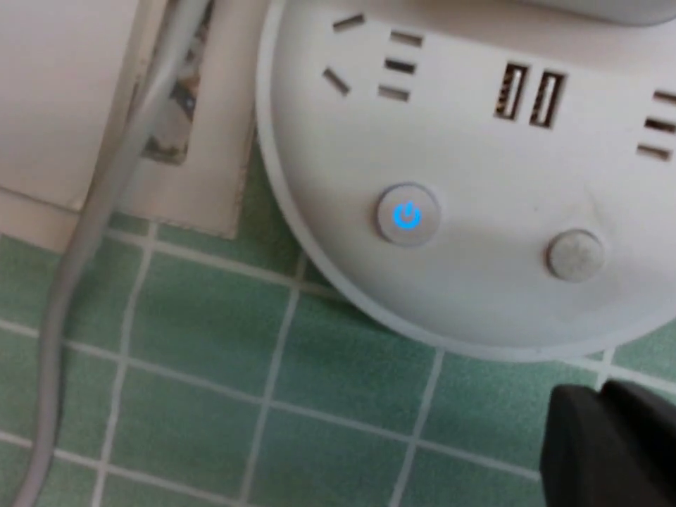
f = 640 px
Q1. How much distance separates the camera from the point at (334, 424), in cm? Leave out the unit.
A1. 19.8

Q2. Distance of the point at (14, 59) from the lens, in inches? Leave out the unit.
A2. 6.2

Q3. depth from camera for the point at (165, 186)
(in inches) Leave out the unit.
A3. 7.5

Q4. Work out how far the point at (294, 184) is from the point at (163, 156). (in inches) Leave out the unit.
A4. 1.9

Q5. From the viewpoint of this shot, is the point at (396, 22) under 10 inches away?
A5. Yes.

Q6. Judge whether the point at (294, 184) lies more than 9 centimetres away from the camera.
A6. Yes.

